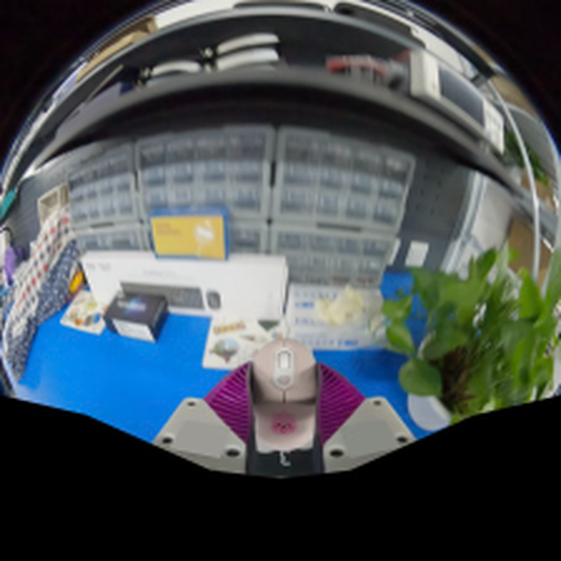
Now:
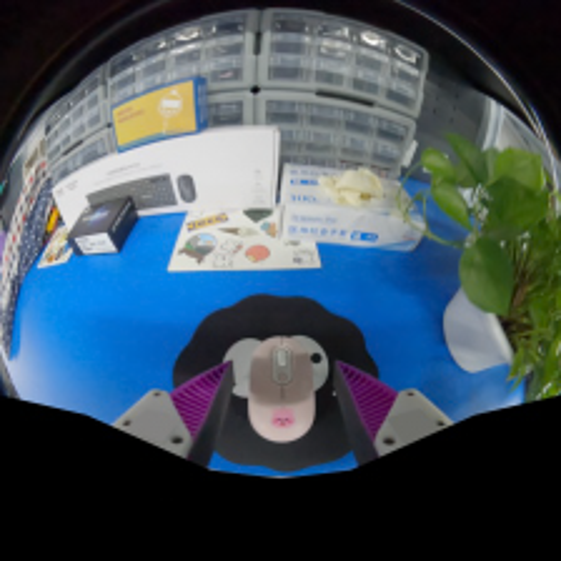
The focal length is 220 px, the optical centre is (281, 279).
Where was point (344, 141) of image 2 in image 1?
[336, 263]
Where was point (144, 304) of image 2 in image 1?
[184, 388]
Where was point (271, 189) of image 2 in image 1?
[279, 305]
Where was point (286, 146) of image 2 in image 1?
[292, 269]
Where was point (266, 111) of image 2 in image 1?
[277, 241]
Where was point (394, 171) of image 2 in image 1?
[376, 280]
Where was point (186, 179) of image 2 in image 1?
[215, 295]
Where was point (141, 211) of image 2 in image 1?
[172, 308]
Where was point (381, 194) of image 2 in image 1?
[362, 309]
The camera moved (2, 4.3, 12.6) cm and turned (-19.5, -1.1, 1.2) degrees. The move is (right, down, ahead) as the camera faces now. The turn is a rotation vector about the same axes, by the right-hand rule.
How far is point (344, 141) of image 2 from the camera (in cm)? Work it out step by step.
Same point in image 1: (336, 263)
Lens distortion: too large to triangulate
Depth by eye ≈ 31.6 cm
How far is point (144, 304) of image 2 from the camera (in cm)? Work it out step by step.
Same point in image 1: (184, 388)
Lens distortion: too large to triangulate
Depth by eye ≈ 24.4 cm
